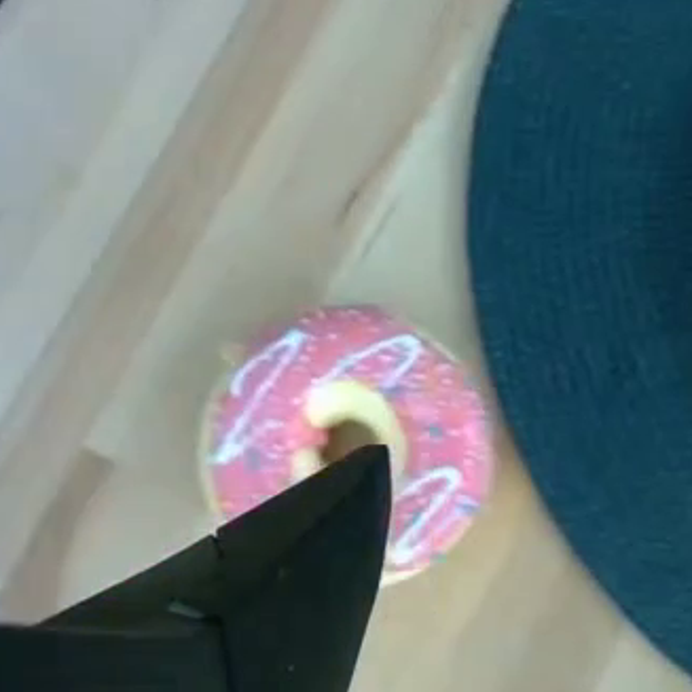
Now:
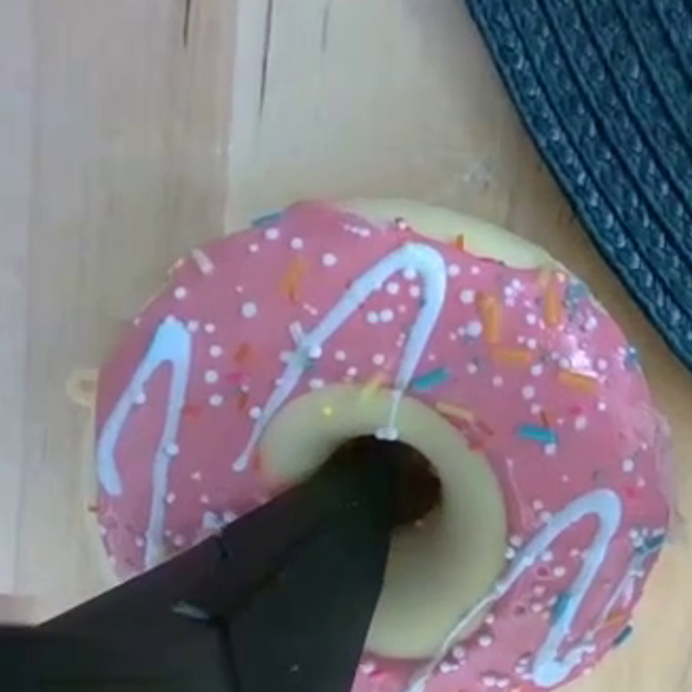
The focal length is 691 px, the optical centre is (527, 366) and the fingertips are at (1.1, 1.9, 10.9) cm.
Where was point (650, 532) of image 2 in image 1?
[471, 501]
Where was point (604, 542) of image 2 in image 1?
[446, 493]
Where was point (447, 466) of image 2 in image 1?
[390, 434]
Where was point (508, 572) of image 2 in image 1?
[400, 492]
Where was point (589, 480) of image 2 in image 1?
[447, 461]
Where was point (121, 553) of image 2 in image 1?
[224, 424]
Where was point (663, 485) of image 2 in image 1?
[484, 483]
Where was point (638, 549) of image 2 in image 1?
[461, 505]
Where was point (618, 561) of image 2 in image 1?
[450, 506]
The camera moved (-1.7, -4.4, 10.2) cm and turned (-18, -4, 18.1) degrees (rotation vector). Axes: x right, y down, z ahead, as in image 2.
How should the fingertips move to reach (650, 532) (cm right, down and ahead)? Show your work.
In image 1: (471, 501)
Lens distortion: small
With the camera's turn undone = (471, 501) rotated by (18, 4, -18.1) degrees = (529, 288)
Disparity in y = 288 - 532 = -244 px
Pixels from centre = 288 - 366 = -78 px
Depth = (focal length × move down - pixels from centre × move ahead) / disparity = (691 × (-4.4) - (-78) × 10.2) / (-244) = (-3040.4 - (-795.6)) / (-244) = -2244.8 / (-244) = 9.2 cm
Right of the camera = (x - centre x) × depth / focal length = (650 - 527) × 9.2 / 691 = 1.6 cm
Down from the camera = (y - centre y) × depth / focal length = (532 - 366) × 9.2 / 691 = 2.2 cm
Offset = (right, down, depth) - fingertips = (1.6, 2.2, 9.2) - (1.1, 1.9, 10.9) = (0.5, 0.3, -1.7) cm
Between the fingers? yes
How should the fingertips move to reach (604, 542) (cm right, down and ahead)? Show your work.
In image 1: (446, 493)
Lens distortion: small
With the camera's turn undone = (446, 493) rotated by (18, 4, -18.1) degrees = (504, 288)
Disparity in y = 288 - 542 = -254 px
Pixels from centre = 288 - 366 = -78 px
Depth = (focal length × move down - pixels from centre × move ahead) / disparity = (691 × (-4.4) - (-78) × 10.2) / (-254) = (-3040.4 - (-795.6)) / (-254) = -2244.8 / (-254) = 8.8 cm
Right of the camera = (x - centre x) × depth / focal length = (604 - 527) × 8.8 / 691 = 1.0 cm
Down from the camera = (y - centre y) × depth / focal length = (542 - 366) × 8.8 / 691 = 2.2 cm
Offset = (right, down, depth) - fingertips = (1.0, 2.2, 8.8) - (1.1, 1.9, 10.9) = (-0.1, 0.3, -2.1) cm
Between the fingers? yes
